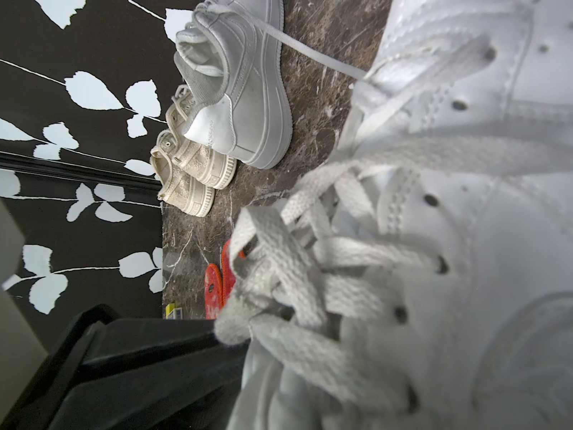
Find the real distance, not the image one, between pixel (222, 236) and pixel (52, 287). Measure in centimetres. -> Approximately 55.0 cm
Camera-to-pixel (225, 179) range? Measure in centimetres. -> Approximately 40.5 cm
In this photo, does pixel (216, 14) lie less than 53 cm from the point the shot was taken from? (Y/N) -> Y
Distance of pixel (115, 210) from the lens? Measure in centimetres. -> Approximately 80.7 cm
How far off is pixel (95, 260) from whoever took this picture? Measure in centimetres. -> Approximately 72.5 cm
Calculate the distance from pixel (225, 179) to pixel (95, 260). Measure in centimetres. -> Approximately 57.6 cm
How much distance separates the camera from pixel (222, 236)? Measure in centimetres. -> Approximately 43.2 cm
